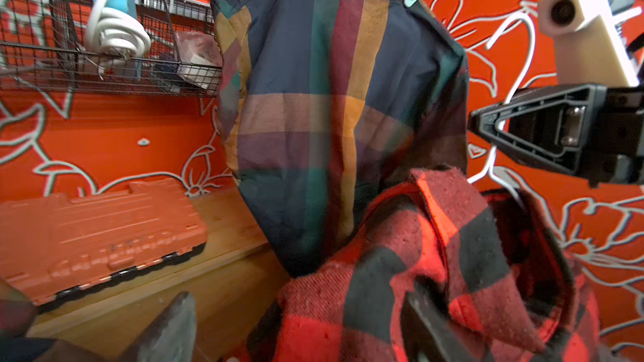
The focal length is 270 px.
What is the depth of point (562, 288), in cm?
21.1
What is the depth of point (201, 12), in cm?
48.6
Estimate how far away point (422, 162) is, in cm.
40.0
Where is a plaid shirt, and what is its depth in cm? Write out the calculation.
Position in the image: (344, 91)
Edge pixels: (225, 146), (436, 20)
Apparent size = sqrt((436 - 225)^2 + (146 - 20)^2) = 246 px
Physical size: about 34.5 cm
Depth = focal length * physical size / apparent size = 270 * 34.5 / 246 = 37.9 cm
